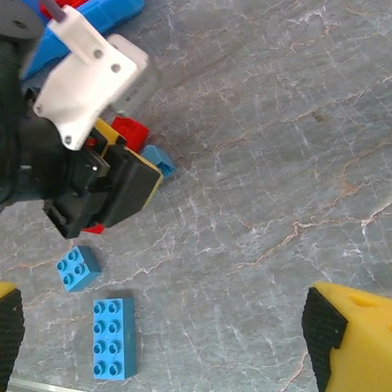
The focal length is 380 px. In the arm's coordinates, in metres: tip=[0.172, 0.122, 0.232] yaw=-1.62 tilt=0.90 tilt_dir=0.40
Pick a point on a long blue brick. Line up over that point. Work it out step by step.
Long blue brick: at (114, 339)
Going straight down, the gripper lands at: (306, 289)
Error right in the image ≈ -0.157 m
Error up in the image ≈ -0.040 m
Image right, in the arm's axes = (cos(yaw), sin(yaw)) = (cos(-1.62), sin(-1.62)) = (-0.049, -0.999)
Image up, in the arm's axes = (-sin(yaw), cos(yaw)) = (0.999, -0.049)
Move = error right × image right + error up × image up = -0.157 × (-0.049, -0.999) + (-0.040) × (0.999, -0.049) = (-0.032, 0.159) m
New position = tip + move = (0.172, 0.122) + (-0.032, 0.159) = (0.140, 0.281) m
Length of the move = √((-0.032)² + 0.159²) = 0.162 m
Already lined up (within 0.02 m)? 0.162 ≥ 0.02, so no
